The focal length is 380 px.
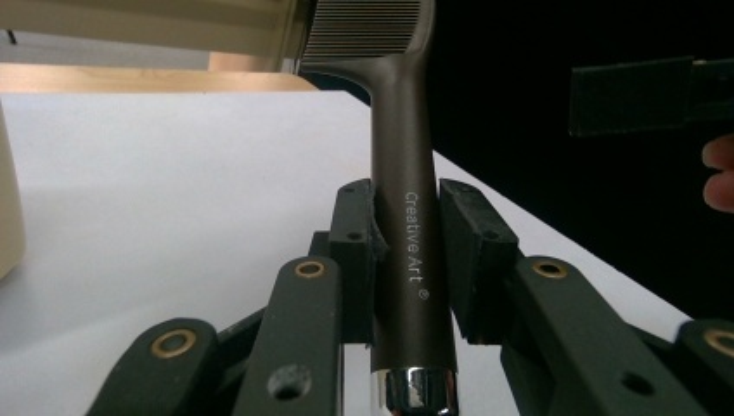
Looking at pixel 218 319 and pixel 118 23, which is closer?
pixel 218 319

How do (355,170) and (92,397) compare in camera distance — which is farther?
(355,170)

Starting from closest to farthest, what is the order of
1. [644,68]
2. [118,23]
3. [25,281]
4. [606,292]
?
[644,68] < [25,281] < [606,292] < [118,23]

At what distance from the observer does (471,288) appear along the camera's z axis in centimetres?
7.5

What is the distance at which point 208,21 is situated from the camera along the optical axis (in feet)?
4.934

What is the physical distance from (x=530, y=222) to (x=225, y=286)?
11.24 inches

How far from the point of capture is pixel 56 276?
16.5 centimetres

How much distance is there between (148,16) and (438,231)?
1650 mm

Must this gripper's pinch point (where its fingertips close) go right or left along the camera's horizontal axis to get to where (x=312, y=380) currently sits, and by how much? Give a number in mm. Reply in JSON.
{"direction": "left", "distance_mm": 17}

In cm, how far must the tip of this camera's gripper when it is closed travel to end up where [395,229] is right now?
2.3

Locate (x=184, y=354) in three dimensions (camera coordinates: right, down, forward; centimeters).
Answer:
(-2.7, 2.2, 5.5)

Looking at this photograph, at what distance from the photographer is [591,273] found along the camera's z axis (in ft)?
1.049

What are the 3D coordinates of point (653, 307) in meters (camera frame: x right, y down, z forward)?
(0.236, 0.082, 0.307)

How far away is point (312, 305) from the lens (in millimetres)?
61

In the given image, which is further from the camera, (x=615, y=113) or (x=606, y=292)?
(x=606, y=292)

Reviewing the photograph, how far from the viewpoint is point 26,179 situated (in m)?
0.204

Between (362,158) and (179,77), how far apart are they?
24.4 cm

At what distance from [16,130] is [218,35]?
5.097 feet

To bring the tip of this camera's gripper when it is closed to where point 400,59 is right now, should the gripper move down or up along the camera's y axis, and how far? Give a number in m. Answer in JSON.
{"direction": "up", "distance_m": 0.050}

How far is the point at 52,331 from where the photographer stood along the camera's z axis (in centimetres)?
14.7

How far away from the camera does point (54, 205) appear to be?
7.73 inches

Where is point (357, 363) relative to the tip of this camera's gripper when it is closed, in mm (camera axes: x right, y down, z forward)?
(-15, 73, 70)

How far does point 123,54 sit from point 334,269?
2.373 metres

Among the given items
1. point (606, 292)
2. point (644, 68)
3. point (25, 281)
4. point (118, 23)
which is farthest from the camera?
point (118, 23)

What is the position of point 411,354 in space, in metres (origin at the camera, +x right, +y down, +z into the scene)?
(0.009, 0.030, 0.077)

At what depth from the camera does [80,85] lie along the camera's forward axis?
1.115ft

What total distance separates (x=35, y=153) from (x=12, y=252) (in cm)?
10.4
